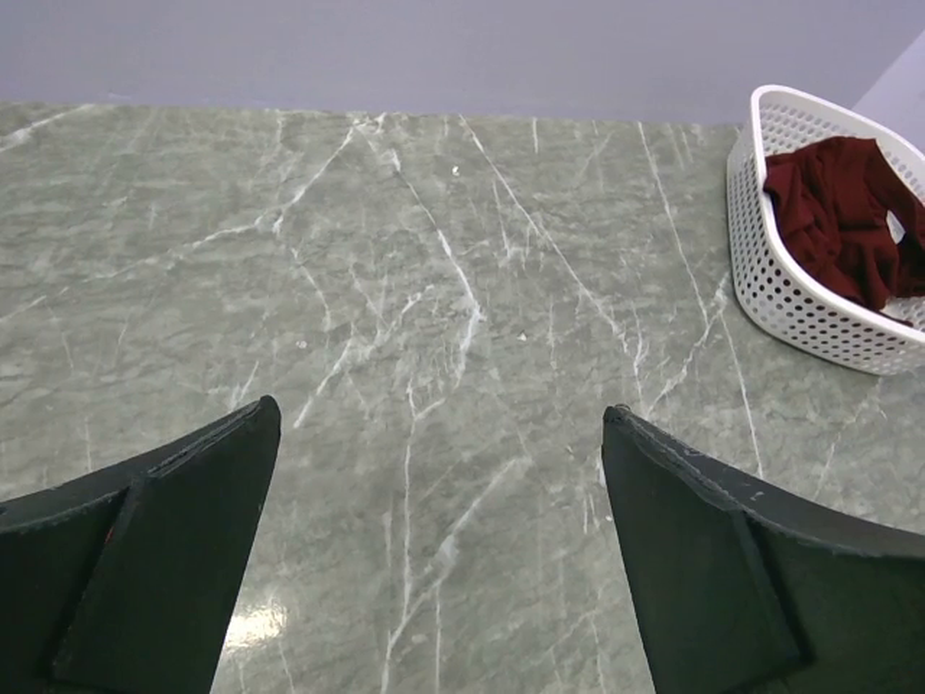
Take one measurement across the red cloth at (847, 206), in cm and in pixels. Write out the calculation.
Actual size: about 17.5 cm
Edge pixels: (824, 140), (882, 307)
Apparent size = sqrt((882 - 824)^2 + (307 - 140)^2) = 177 px
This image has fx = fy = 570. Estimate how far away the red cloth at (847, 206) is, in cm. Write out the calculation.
Depth = focal length * actual size / apparent size = 570 * 17.5 / 177 = 56.4 cm
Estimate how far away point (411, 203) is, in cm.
52.5
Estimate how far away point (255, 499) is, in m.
0.133
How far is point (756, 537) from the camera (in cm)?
7.1
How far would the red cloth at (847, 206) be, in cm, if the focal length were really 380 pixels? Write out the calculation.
Depth = focal length * actual size / apparent size = 380 * 17.5 / 177 = 37.6 cm
